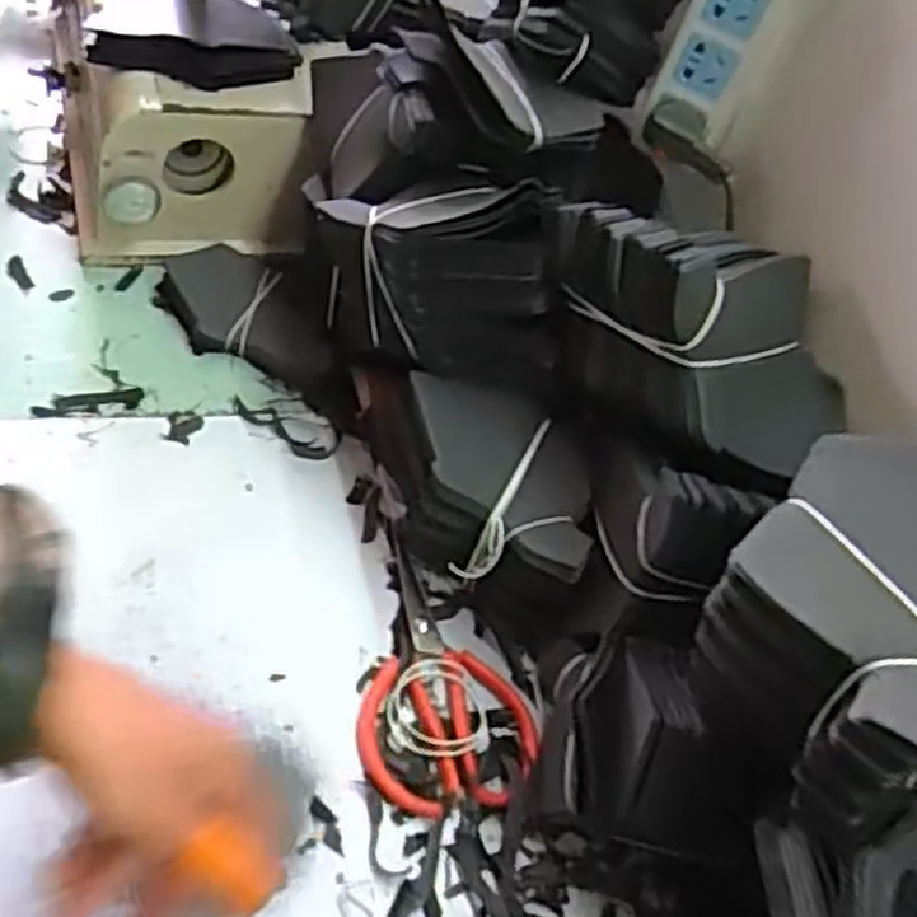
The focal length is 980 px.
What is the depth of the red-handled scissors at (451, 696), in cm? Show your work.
Edges: (389, 523), (501, 810)
Real size parallel to the image plane ≈ 19.6 cm
Apparent size = √((501 − 389)² + (810 − 523)²) = 308 px
Distance = focal length × real size / apparent size = 980 × 19.6 / 308 = 62.4 cm
